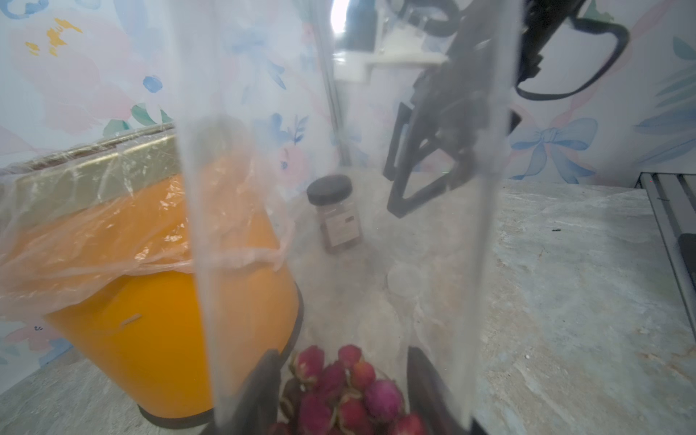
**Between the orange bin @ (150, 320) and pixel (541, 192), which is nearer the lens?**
orange bin @ (150, 320)

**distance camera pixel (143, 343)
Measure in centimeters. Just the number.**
20.3

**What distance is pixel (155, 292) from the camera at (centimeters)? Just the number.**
19.2

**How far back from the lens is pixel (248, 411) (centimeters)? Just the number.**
6.3

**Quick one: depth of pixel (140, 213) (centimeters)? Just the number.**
16.7

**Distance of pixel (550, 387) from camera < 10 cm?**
no

